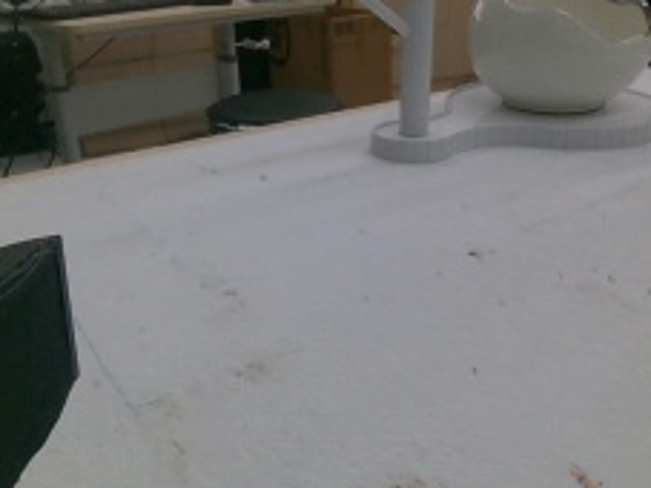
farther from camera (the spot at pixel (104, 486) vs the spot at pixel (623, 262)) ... the spot at pixel (623, 262)
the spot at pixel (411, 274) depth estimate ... 281 millimetres
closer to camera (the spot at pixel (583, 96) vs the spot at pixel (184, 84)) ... the spot at pixel (583, 96)
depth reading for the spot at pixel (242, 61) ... 2306 millimetres
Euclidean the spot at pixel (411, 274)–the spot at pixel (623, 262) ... 98 millimetres
